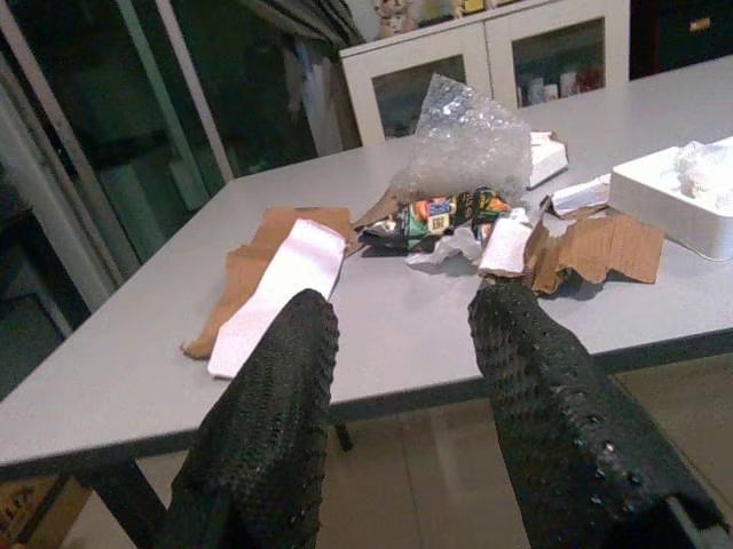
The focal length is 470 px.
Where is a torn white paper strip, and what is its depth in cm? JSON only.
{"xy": [306, 262], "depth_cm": 37.6}
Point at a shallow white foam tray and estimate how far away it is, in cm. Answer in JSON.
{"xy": [693, 223], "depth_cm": 29.2}
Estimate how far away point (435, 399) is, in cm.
24.2
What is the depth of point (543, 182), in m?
0.468
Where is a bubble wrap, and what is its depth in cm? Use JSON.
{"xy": [472, 143], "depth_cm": 36.2}
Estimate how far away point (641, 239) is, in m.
0.286
